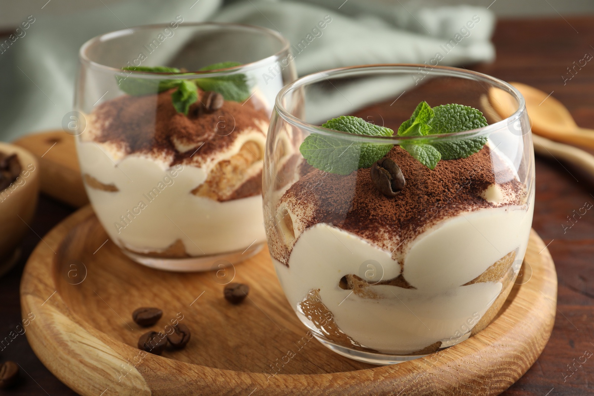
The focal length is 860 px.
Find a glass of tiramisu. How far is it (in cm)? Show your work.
Pixel: (396, 205)
Edge pixels: (391, 362), (401, 65)
Apparent size = √((401 - 391)² + (362 - 65)²) = 297 px
Actual size ≈ 8.8 cm
Distance from the camera = focal length × actual size / apparent size = 860 × 8.8 / 297 = 25.5 cm
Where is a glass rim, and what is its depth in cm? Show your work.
Pixel: (398, 67)
Edge pixels: (276, 101), (525, 102)
Apparent size = √((525 - 276)² + (102 - 101)²) = 249 px
Actual size ≈ 7.8 cm
Distance from the camera = focal length × actual size / apparent size = 860 × 7.8 / 249 = 26.9 cm
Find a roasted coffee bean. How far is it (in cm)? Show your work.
Pixel: (387, 177)
Edge pixels: (378, 160), (396, 194)
Apparent size = √((396 - 378)² + (194 - 160)²) = 38 px
Actual size ≈ 1.1 cm
Distance from the camera = focal length × actual size / apparent size = 860 × 1.1 / 38 = 24.9 cm
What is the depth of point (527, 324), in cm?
28.4
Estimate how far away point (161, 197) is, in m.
0.316
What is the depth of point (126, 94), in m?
0.326
